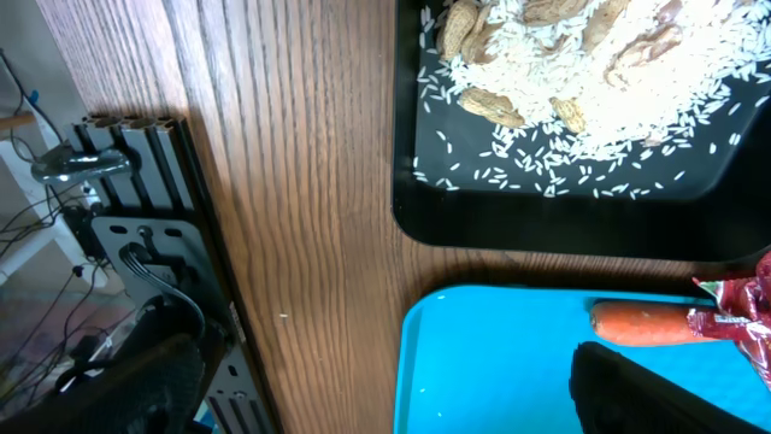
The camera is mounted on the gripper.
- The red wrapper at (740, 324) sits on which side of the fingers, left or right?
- right
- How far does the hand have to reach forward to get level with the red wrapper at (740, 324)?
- about 4 in
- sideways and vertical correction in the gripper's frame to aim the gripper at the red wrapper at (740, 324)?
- right: 8 in and down: 3 in
